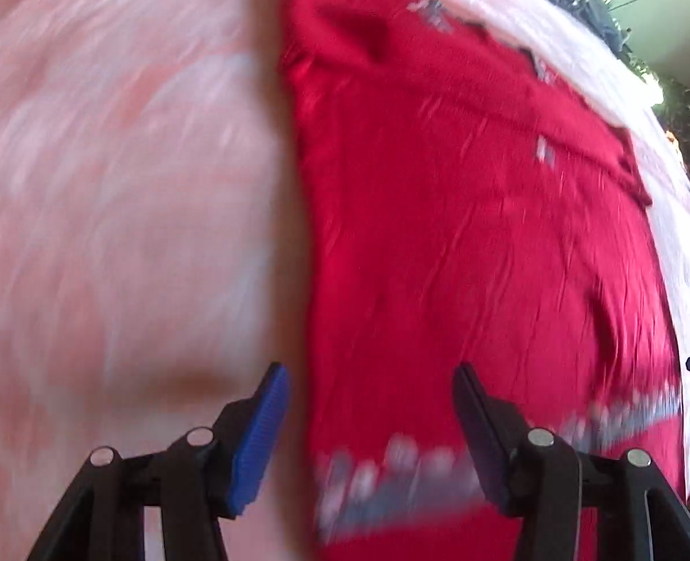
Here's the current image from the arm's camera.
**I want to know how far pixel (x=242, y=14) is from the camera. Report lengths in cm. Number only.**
20.1

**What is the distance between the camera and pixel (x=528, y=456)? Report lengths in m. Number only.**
0.065

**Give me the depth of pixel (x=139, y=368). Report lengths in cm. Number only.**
11.4

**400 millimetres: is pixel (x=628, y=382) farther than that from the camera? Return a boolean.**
false

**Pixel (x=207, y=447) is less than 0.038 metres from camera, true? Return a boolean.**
false

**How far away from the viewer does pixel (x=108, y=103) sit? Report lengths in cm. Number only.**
14.2

